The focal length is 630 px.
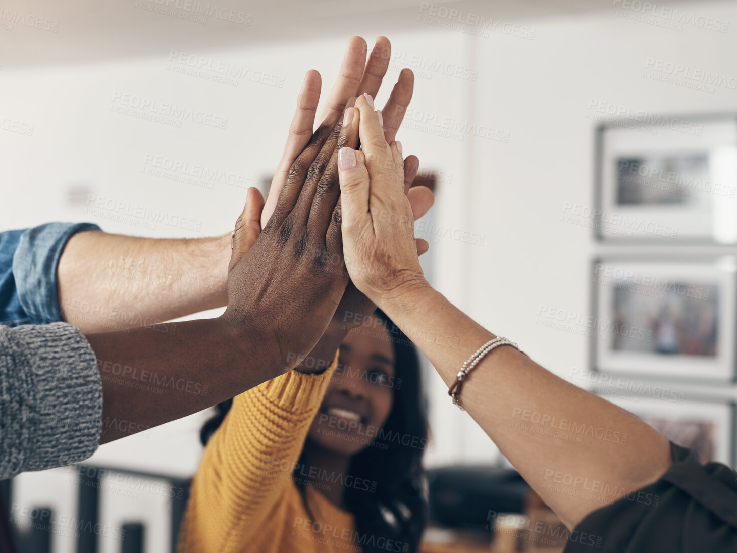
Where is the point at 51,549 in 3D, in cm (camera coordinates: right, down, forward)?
(-120, 103, 237)

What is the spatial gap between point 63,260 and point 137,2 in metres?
1.98

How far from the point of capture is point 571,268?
2431 millimetres

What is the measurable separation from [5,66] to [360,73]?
3137 mm

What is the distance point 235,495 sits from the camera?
0.99 metres

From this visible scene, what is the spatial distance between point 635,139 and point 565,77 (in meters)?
0.36

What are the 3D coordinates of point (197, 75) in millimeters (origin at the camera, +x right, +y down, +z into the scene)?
(-826, -968, 3030)

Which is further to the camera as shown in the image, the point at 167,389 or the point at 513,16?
the point at 513,16

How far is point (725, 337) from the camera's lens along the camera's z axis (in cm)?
224

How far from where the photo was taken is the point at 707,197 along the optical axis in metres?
2.26

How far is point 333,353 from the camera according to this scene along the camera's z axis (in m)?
0.92

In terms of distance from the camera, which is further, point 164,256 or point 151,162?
point 151,162

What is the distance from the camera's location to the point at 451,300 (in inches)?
106

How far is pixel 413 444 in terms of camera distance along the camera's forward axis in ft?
4.97

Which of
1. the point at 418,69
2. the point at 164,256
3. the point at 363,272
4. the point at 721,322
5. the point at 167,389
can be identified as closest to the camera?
the point at 167,389

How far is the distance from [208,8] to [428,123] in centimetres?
100

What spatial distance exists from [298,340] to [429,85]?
7.11 feet

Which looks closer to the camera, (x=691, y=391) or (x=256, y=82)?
(x=691, y=391)

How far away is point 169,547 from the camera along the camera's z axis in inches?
78.6

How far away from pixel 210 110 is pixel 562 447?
280 cm

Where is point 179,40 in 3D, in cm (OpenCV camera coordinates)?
(-86, -107, 285)

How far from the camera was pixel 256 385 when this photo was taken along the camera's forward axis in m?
0.59

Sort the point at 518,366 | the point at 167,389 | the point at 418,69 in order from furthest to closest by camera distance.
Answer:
the point at 418,69 > the point at 518,366 > the point at 167,389
